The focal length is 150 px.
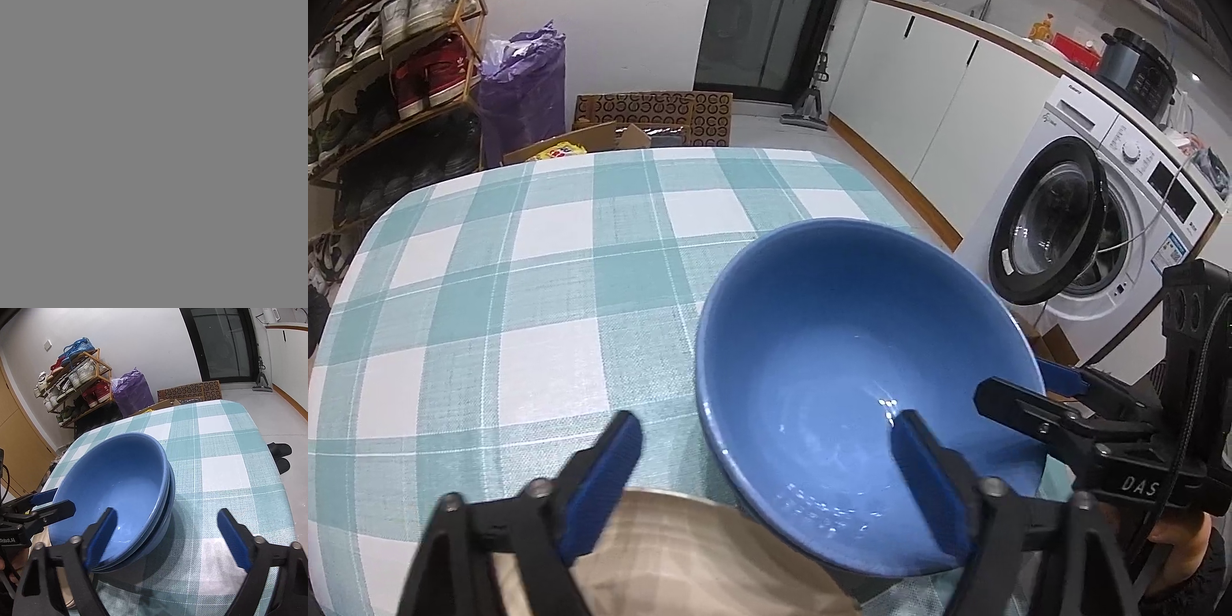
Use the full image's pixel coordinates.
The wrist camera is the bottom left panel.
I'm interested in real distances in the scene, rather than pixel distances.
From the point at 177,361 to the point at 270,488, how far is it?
3.496 feet

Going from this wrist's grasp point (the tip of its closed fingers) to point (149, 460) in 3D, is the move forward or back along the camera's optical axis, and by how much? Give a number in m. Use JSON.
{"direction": "forward", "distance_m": 0.053}

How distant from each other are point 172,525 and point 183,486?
0.067 meters

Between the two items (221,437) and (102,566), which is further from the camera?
(221,437)

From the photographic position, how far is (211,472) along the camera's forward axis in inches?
8.93

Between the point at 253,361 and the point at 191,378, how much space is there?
101.0 centimetres

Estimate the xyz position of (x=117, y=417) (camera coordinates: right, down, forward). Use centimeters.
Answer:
(-29.4, -35.3, 108.7)

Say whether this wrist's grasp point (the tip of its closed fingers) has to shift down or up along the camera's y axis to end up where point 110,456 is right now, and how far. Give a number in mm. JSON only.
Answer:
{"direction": "up", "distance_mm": 53}

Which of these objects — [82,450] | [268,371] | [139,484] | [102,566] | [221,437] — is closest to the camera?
[102,566]

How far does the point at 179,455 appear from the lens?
28.5 cm

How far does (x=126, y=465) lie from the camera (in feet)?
0.684

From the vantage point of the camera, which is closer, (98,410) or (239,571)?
(239,571)

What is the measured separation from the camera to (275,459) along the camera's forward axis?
23.70 inches

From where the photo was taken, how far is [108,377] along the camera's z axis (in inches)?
38.55

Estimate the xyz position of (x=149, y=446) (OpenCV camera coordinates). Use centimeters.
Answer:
(-0.5, -1.7, 16.4)

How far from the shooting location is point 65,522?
156 millimetres

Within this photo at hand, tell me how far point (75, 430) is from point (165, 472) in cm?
153.7

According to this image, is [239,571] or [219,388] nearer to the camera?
[239,571]

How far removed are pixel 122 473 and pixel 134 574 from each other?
14.8 cm

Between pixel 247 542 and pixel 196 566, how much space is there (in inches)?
4.39

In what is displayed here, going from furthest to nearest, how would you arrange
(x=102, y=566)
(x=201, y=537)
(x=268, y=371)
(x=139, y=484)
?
1. (x=268, y=371)
2. (x=139, y=484)
3. (x=201, y=537)
4. (x=102, y=566)

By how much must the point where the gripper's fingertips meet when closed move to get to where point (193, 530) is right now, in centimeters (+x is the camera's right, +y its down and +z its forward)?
(3.9, 4.6, 4.6)

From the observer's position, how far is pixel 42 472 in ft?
5.461

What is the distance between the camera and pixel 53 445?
186.7 cm

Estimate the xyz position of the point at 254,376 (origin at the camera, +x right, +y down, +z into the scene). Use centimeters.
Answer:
(116.9, -106.3, 120.6)

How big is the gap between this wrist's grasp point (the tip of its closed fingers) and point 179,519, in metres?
0.078

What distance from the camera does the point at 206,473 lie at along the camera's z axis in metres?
0.229
